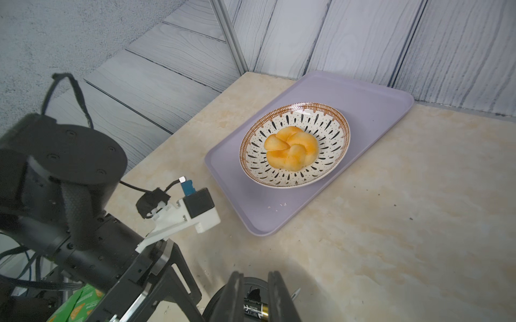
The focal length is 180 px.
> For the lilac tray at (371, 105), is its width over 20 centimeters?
Yes
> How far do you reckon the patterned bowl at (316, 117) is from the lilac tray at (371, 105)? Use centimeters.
Looks like 10.8 centimeters.
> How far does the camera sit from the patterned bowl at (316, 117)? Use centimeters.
Its depth is about 35.9 centimeters.
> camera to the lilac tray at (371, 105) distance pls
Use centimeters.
35.1 centimeters from the camera.
